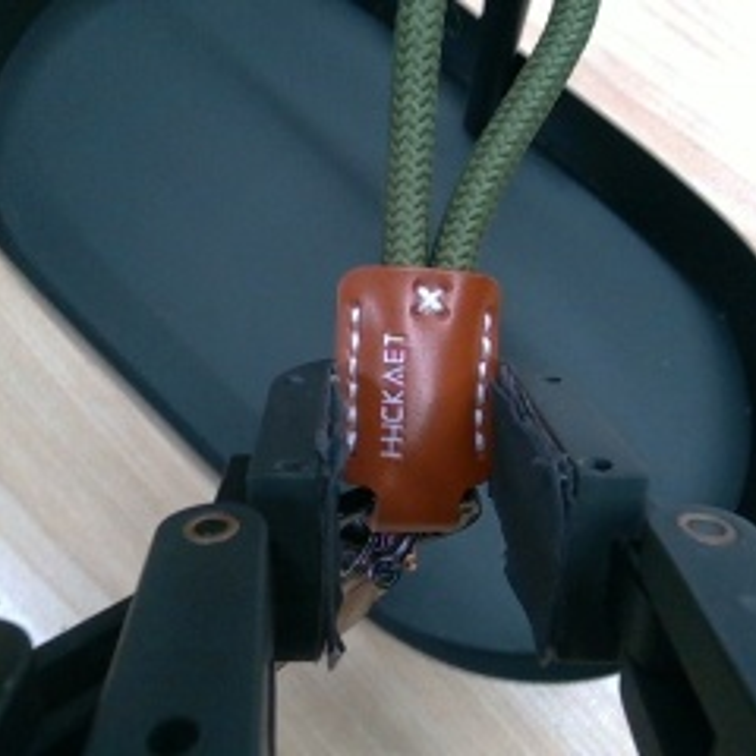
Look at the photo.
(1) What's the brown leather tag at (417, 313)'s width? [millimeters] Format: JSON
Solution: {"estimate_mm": 19}
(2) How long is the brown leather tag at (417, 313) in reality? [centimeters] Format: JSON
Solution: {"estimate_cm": 3.3}
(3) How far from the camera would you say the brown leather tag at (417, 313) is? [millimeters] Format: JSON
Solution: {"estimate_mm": 83}
